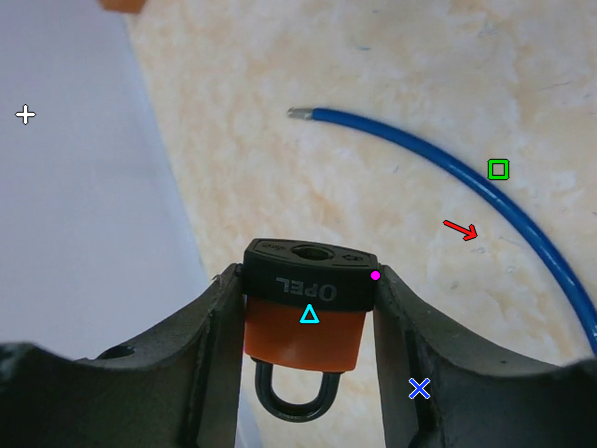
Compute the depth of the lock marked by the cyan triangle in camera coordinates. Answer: It's 13.2 cm away.
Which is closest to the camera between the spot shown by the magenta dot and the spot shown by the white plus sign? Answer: The closer one is the spot shown by the magenta dot.
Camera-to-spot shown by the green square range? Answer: The depth is 27.8 cm.
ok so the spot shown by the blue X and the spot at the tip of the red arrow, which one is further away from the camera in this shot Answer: Farther: the spot at the tip of the red arrow
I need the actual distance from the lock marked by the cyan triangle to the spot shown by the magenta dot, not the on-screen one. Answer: That's roughly 2.5 cm.
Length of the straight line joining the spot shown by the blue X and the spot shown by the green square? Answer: Around 24.2 cm, point to point.
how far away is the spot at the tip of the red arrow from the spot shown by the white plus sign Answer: It's about 51.0 cm.
